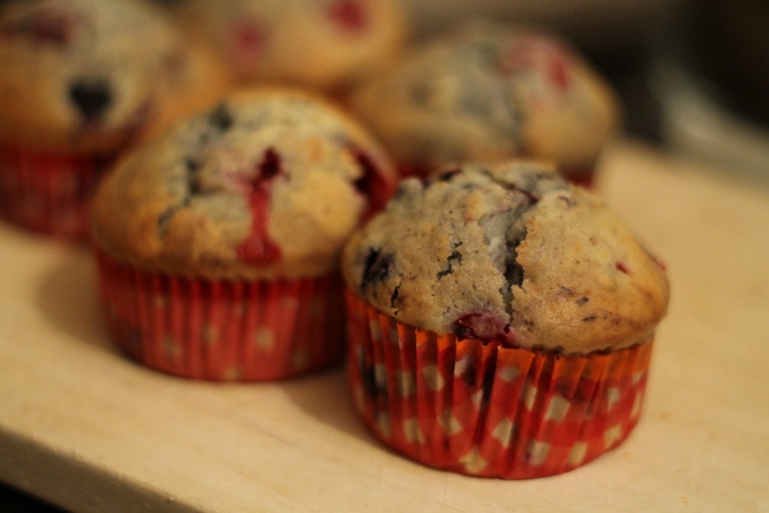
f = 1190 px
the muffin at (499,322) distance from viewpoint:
25.0 cm
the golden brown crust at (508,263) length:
7.0 cm
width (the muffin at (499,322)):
7.3 cm
